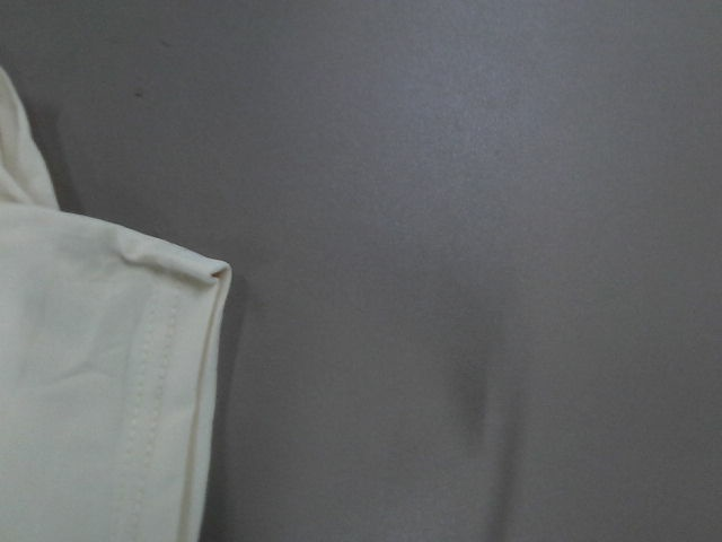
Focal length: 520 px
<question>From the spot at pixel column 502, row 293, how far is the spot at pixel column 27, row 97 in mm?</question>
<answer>184 millimetres</answer>
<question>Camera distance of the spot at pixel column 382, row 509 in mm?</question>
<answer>184 millimetres</answer>
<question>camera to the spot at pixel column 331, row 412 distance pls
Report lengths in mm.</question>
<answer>185 millimetres</answer>
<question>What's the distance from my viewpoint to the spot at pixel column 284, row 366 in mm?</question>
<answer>185 millimetres</answer>
